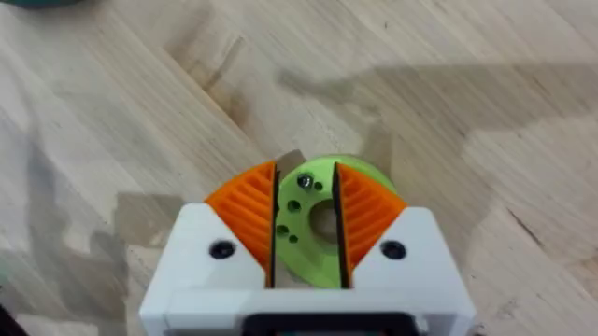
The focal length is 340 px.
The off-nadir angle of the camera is 15°.
